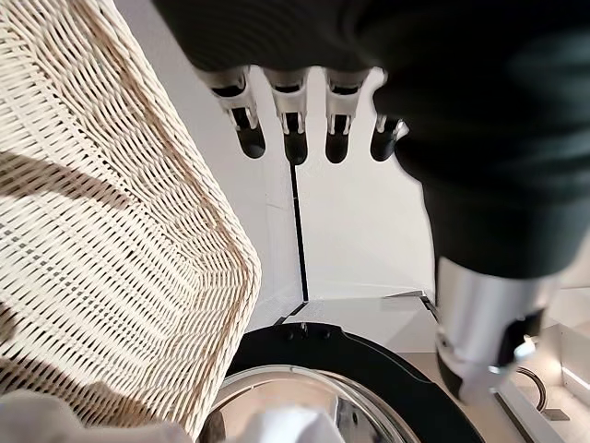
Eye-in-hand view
Looking at pixel (x=141, y=89) and pixel (x=138, y=162), the one further back is pixel (x=138, y=162).
Looking at pixel (x=557, y=179) and pixel (x=62, y=117), the one further back is pixel (x=62, y=117).
Looking at pixel (x=303, y=61) and pixel (x=196, y=364), the one further back is pixel (x=196, y=364).
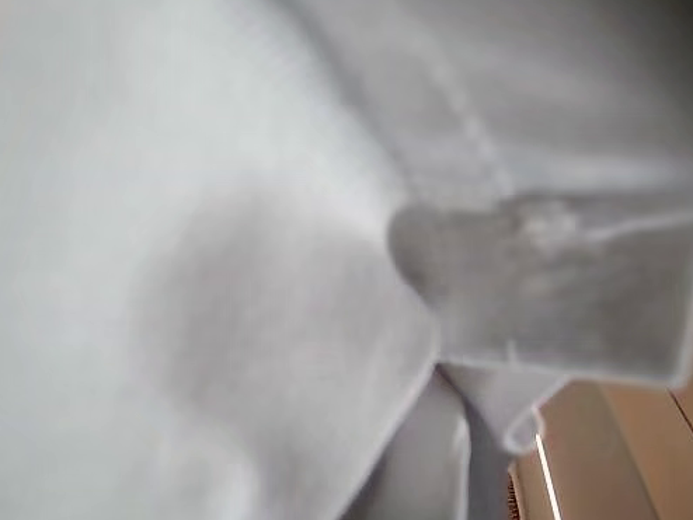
Looking at pixel (x=622, y=344) and pixel (x=131, y=327), the one further back is pixel (x=622, y=344).
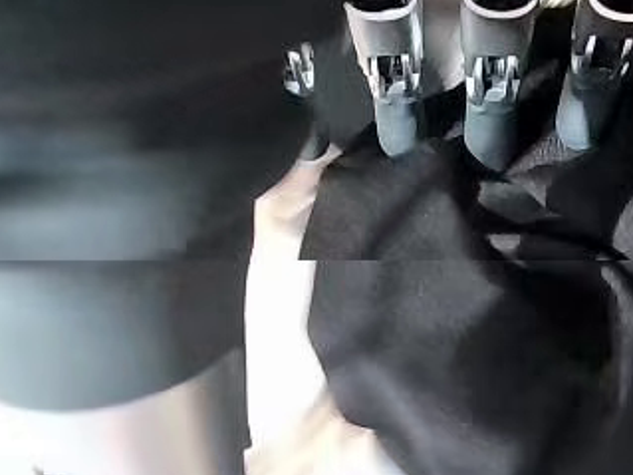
Looking at pixel (x=536, y=414) and pixel (x=8, y=322), the one further back is pixel (x=536, y=414).
